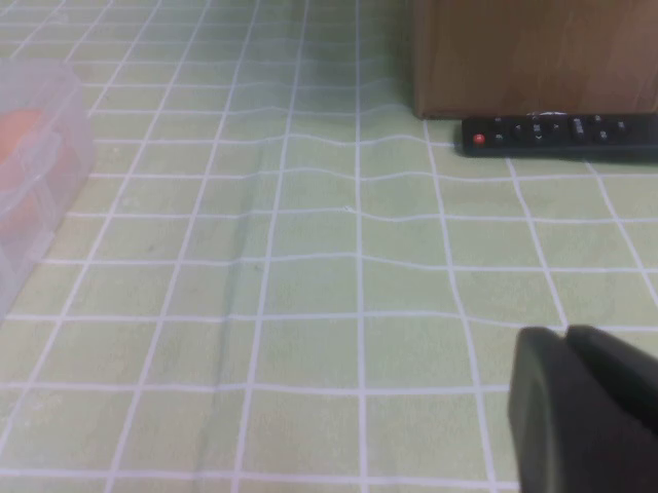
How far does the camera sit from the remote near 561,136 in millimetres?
388mm
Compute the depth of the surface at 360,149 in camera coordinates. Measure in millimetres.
404mm
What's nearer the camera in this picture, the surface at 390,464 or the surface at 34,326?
The surface at 390,464
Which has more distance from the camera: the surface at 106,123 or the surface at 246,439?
The surface at 106,123
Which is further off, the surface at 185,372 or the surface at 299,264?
The surface at 299,264
